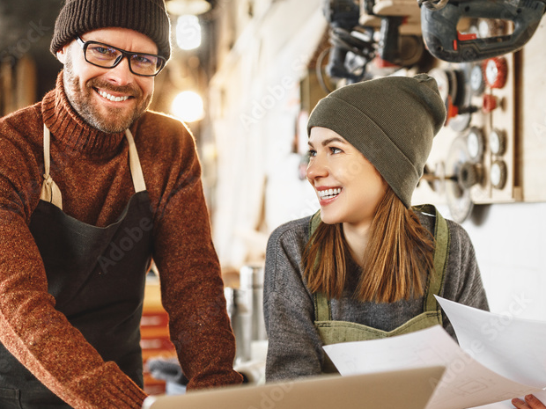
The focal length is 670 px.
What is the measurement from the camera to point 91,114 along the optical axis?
146 centimetres

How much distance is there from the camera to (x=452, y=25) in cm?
175

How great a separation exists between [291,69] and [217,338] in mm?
3152

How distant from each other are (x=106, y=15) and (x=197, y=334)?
716mm

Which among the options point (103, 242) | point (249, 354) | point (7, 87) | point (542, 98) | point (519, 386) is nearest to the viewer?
point (519, 386)

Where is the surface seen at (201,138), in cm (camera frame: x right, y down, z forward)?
(-100, -92, 936)

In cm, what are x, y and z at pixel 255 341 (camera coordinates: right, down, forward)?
(-7, 57, 279)

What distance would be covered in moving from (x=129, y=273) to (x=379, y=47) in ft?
4.06

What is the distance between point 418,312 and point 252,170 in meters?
4.49

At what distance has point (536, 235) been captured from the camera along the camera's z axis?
6.29ft

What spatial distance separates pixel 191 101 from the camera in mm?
6634

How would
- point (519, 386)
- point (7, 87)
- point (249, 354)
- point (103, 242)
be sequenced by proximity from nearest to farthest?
point (519, 386) < point (103, 242) < point (249, 354) < point (7, 87)

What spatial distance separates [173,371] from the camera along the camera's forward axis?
8.59 feet

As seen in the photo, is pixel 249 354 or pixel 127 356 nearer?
pixel 127 356

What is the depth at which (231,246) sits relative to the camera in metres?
6.63

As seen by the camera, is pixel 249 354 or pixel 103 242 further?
pixel 249 354

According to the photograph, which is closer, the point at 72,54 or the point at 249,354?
the point at 72,54

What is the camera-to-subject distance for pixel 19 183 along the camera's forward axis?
136cm

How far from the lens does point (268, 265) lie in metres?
1.53

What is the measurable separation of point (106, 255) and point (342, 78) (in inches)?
62.8

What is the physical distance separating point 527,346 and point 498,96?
114 centimetres

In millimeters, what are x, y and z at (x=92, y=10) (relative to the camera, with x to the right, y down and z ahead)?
(-393, -422, 1454)

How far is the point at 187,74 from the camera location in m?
8.45
